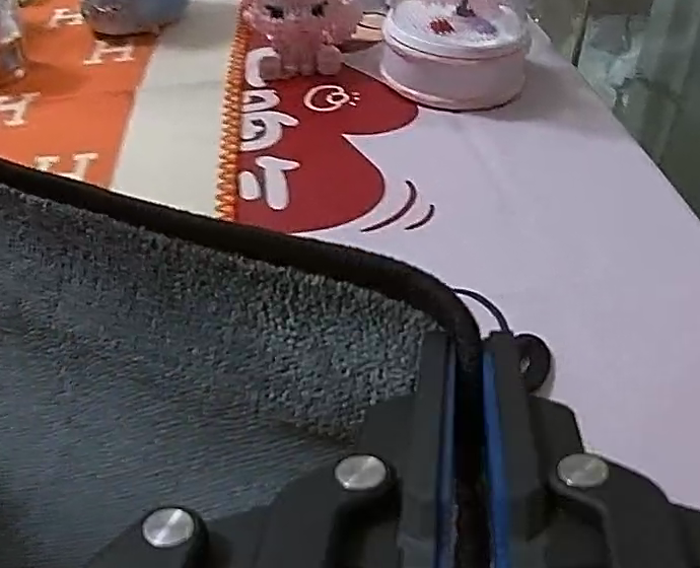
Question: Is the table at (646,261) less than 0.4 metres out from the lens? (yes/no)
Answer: yes

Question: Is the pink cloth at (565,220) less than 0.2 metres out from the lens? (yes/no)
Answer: no

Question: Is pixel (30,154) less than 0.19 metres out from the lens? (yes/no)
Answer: no

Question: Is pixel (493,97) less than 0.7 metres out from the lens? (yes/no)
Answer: yes

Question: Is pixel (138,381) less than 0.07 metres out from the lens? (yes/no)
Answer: no

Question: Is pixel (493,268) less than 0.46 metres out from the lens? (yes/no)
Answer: yes

